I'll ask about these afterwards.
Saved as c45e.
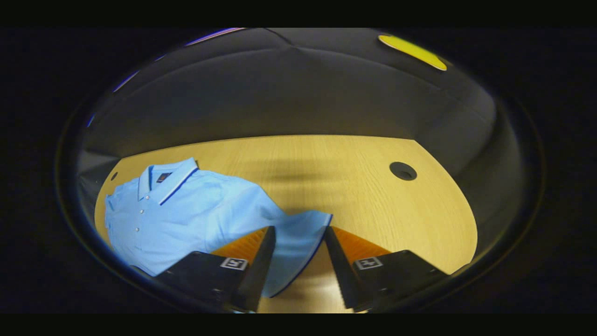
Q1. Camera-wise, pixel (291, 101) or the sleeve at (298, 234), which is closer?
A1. the sleeve at (298, 234)

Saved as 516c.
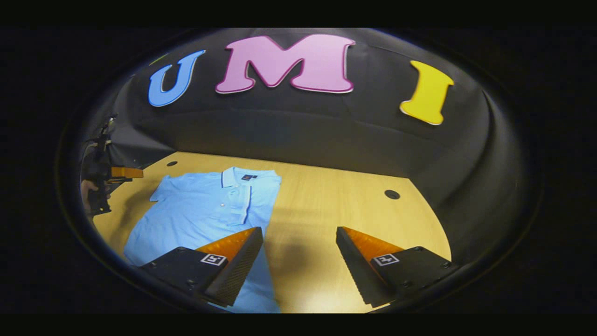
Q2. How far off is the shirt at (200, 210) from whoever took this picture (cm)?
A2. 28.6 cm

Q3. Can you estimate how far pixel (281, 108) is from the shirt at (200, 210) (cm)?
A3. 38.9 cm

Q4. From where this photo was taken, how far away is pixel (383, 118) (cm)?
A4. 31.6 cm

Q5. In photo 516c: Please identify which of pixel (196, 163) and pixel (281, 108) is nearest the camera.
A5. pixel (281, 108)

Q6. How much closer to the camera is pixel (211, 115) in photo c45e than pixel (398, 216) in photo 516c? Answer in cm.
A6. 10.7 cm

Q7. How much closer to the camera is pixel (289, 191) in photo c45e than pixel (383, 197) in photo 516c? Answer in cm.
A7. 21.3 cm

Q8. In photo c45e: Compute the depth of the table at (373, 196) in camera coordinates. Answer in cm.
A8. 18.3 cm

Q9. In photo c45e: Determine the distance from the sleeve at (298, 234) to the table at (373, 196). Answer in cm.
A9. 12.3 cm

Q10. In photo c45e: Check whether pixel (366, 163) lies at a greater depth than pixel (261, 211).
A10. yes

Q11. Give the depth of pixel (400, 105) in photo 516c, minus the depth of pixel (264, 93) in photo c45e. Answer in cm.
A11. 6.1 cm

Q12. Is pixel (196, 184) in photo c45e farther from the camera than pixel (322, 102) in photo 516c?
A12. no

